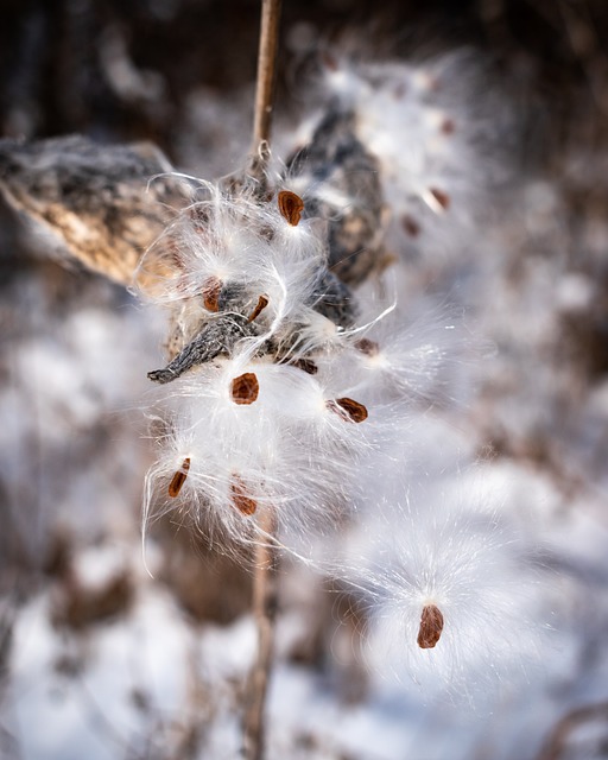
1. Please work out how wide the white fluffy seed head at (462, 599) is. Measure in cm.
About 3.3 centimetres
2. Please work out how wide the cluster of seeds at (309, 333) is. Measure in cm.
About 4.9 centimetres
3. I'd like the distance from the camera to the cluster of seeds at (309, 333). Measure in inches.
About 5.0 inches
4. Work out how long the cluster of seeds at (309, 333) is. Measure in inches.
About 3.1 inches
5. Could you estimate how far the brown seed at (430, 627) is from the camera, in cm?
About 11.7 centimetres
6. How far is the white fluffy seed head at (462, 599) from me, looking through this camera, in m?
About 0.126 metres
